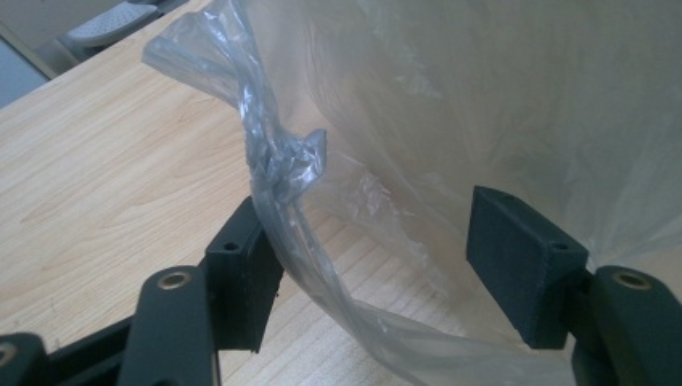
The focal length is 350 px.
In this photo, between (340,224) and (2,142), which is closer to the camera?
(340,224)

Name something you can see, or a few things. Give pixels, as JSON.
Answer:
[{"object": "clear plastic bag", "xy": [449, 103]}]

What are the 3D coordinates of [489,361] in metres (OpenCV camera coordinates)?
(0.050, 0.057, 0.118)

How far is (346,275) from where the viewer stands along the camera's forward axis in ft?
0.544

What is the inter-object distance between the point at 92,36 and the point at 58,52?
23.8 cm

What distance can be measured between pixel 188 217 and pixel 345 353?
0.123 metres

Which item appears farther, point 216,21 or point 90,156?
point 90,156

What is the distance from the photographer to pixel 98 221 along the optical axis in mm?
223

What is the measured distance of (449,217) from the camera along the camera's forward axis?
0.170 metres

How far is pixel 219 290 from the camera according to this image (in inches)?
2.78

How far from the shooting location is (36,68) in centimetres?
111.9

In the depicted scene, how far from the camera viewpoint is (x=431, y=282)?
155 mm

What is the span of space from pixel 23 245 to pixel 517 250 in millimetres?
288

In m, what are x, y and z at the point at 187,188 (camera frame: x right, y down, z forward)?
(-0.098, -0.002, 0.222)

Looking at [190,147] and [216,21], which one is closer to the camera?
[216,21]

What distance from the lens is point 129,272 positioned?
195 mm

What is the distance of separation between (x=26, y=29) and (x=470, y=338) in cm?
149.6

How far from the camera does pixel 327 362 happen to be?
0.480ft
